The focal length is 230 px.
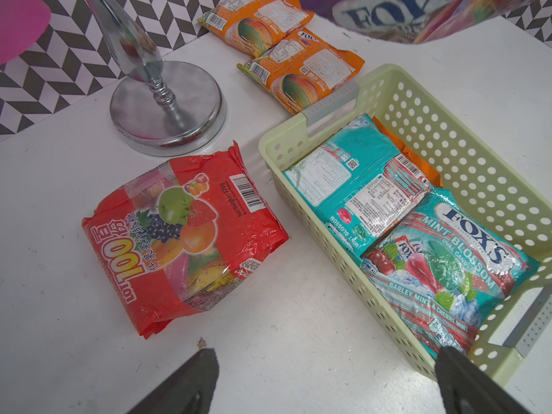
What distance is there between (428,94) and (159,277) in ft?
1.149

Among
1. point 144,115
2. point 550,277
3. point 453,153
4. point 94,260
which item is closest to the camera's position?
point 550,277

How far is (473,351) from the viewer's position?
0.189 meters

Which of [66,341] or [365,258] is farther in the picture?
[66,341]

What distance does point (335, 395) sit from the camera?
0.224m

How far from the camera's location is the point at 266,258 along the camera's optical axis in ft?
0.936

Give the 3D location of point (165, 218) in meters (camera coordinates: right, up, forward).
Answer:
(-0.109, -0.012, 0.255)

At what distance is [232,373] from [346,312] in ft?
0.445

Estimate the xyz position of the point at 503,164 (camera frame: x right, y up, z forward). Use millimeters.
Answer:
(249, 45, 221)

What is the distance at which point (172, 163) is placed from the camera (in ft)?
0.904

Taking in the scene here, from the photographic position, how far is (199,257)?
238mm

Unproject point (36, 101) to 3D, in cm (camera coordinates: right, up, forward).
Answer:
(-32.3, 13.4, 38.4)

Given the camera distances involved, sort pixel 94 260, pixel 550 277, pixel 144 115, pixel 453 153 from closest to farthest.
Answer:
pixel 550 277, pixel 453 153, pixel 94 260, pixel 144 115

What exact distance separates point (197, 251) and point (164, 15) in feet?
1.236

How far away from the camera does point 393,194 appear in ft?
0.841

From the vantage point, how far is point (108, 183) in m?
0.348

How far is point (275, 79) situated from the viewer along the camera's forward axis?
0.356 m

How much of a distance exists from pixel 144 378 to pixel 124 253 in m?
0.121

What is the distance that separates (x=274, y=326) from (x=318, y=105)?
0.792ft

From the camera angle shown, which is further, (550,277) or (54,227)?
(54,227)

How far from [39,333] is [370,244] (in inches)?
14.22

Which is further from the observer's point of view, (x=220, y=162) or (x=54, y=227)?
(x=54, y=227)

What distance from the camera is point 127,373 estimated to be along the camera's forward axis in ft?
0.834
